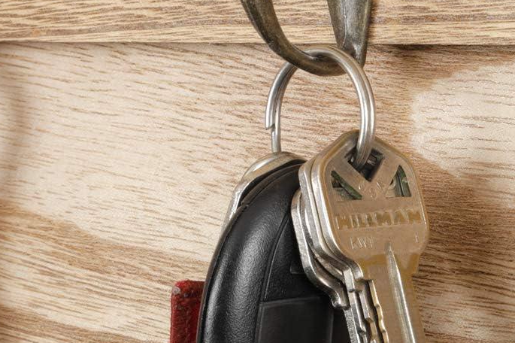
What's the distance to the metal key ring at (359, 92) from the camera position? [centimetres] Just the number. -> 34.7
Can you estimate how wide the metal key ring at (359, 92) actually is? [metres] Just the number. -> 0.021
